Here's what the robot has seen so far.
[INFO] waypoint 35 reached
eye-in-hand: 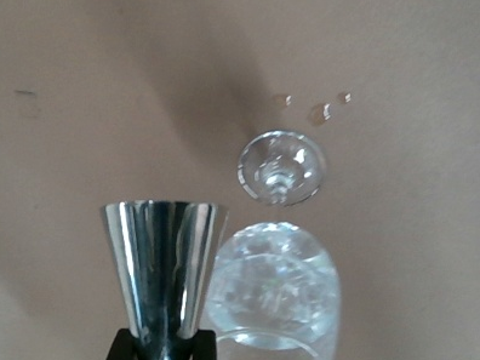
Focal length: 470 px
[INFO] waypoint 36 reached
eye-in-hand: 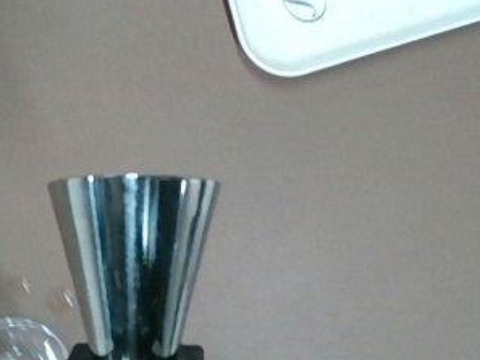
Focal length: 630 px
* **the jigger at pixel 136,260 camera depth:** 13cm
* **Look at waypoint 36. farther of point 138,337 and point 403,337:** Point 403,337
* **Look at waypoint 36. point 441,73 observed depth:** 43cm
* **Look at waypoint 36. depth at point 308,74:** 41cm
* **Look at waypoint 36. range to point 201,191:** 14cm
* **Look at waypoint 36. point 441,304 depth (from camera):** 46cm
